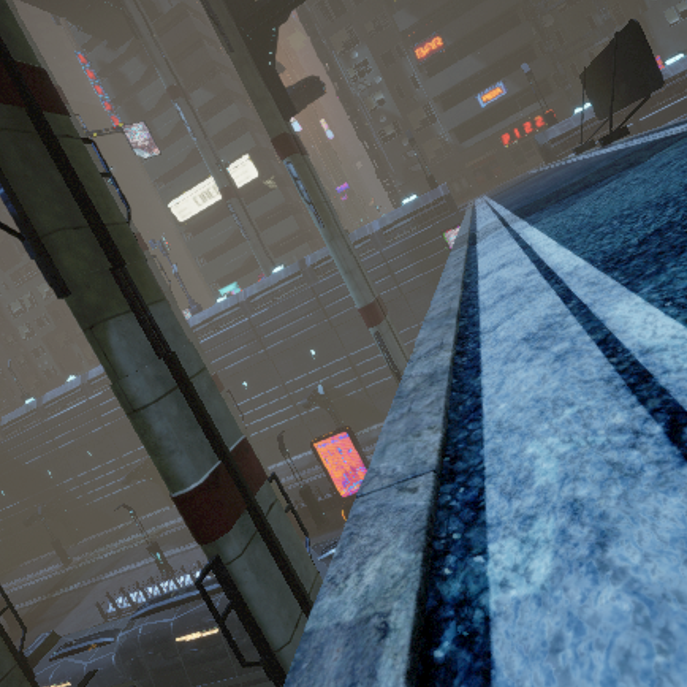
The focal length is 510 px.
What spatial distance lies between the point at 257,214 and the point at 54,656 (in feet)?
125

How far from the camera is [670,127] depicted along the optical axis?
9.91 m

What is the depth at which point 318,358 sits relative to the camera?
40.0 metres

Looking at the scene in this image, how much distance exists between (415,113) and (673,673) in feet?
161

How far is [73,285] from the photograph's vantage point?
30.6 feet

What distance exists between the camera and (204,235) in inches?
2036

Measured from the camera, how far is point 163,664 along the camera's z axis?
18630 mm

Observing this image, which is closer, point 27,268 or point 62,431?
point 62,431

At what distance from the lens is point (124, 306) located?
999 centimetres

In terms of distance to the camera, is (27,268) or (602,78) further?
(27,268)

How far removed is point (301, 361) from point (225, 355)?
646 cm

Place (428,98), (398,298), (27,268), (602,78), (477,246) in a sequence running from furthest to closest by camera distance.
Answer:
(27,268)
(428,98)
(398,298)
(602,78)
(477,246)

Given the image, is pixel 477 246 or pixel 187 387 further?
pixel 187 387

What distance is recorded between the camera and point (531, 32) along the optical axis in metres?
37.6

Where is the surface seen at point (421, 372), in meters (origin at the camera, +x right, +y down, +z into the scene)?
(0.38, 0.13, 2.48)

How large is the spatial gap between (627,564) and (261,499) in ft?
36.7

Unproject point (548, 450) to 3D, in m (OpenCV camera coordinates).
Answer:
(0.54, 0.28, 1.36)

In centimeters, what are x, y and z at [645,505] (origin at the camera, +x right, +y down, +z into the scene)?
(59, 31, 101)

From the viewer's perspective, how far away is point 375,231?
3645cm

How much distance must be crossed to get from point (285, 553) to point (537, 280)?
998 centimetres

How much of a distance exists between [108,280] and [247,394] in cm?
3324

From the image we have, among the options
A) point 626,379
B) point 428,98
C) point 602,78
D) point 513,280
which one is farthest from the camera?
point 428,98

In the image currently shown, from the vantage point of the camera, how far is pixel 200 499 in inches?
393
